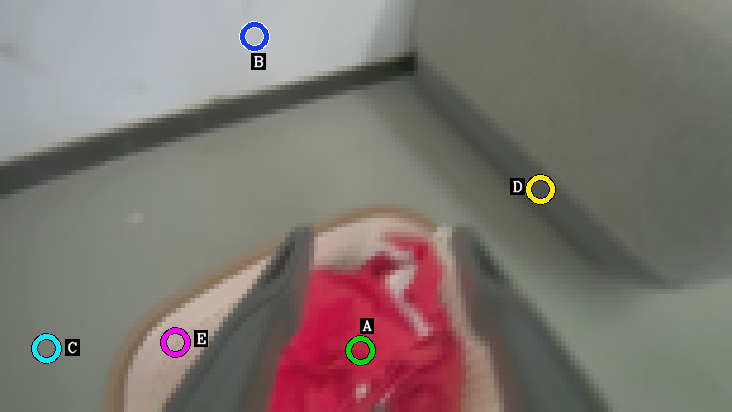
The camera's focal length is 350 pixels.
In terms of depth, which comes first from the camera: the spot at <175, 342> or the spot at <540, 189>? spot at <175, 342>
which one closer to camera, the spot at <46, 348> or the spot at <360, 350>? spot at <360, 350>
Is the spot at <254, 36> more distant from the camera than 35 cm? yes
